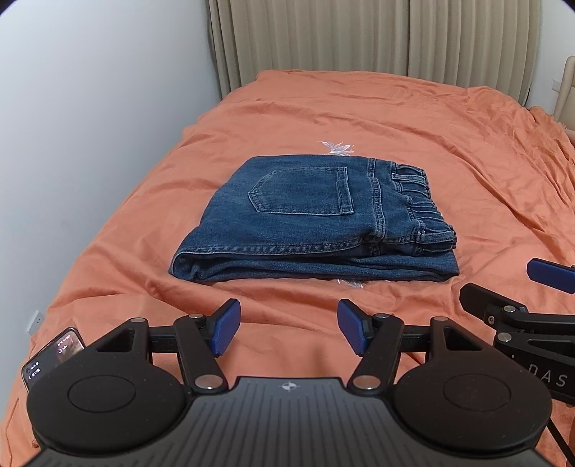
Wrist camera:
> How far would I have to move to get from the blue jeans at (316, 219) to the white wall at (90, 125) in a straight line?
Best guess: 94.2 cm.
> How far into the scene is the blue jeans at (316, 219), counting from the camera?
It's roughly 26.7 cm from the lens.
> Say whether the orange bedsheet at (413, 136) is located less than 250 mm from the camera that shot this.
No
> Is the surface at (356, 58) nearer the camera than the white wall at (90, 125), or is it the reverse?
That's the white wall at (90, 125).
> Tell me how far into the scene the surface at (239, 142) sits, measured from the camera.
Close to 54.1 cm.
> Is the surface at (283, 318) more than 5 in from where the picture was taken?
Yes
